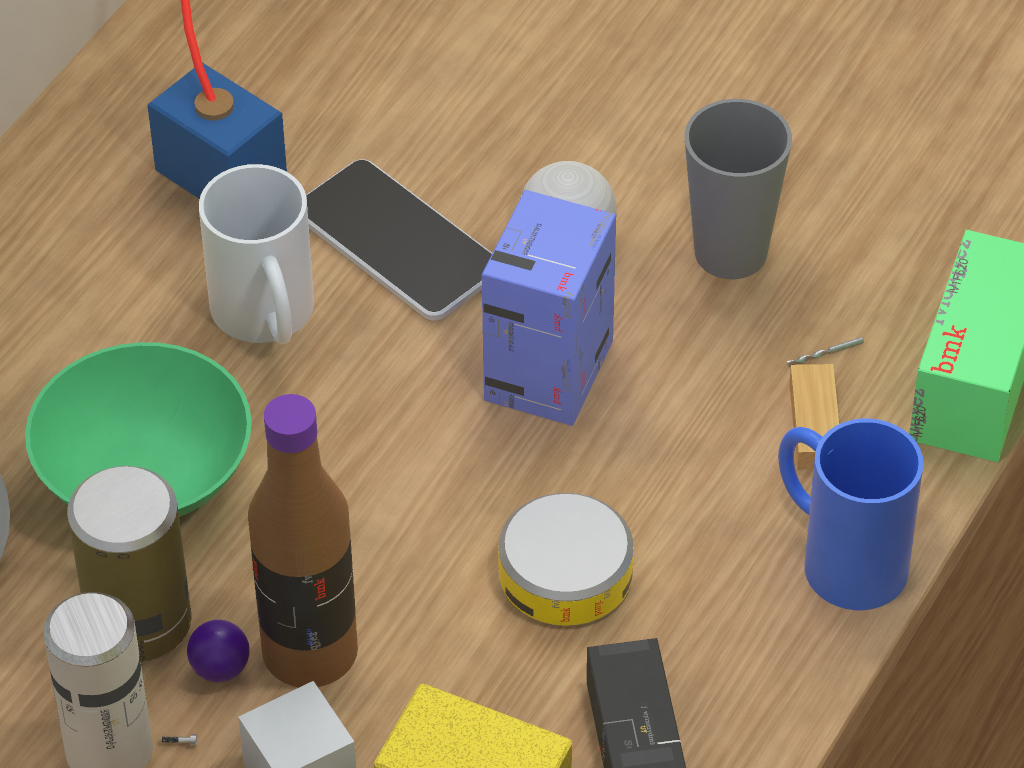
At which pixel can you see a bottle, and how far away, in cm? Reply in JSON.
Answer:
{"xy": [301, 554], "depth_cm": 206.6}

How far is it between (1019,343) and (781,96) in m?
0.33

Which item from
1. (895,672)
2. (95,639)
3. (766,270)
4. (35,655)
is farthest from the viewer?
(895,672)

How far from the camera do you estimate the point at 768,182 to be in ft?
7.57

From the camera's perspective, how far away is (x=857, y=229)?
2414mm

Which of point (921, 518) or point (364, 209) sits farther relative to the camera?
point (364, 209)

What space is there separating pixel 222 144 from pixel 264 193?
59mm

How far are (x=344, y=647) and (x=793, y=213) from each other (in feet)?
1.60

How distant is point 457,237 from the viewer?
94.49 inches

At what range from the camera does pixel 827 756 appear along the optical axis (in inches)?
84.18

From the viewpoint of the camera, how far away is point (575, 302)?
2210 mm

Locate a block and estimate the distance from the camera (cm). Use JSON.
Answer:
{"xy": [812, 405], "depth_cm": 229.0}

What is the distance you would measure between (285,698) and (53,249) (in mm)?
450

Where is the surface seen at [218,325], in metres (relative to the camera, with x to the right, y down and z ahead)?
(-0.197, -0.039, 2.359)

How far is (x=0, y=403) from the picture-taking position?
2.32 metres

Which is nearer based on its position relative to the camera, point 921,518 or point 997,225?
point 921,518

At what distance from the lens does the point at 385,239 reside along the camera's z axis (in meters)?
2.40

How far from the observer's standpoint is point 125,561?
2.10m

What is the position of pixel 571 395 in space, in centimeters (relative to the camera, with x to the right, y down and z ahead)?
(3.9, 0.7, 227.9)
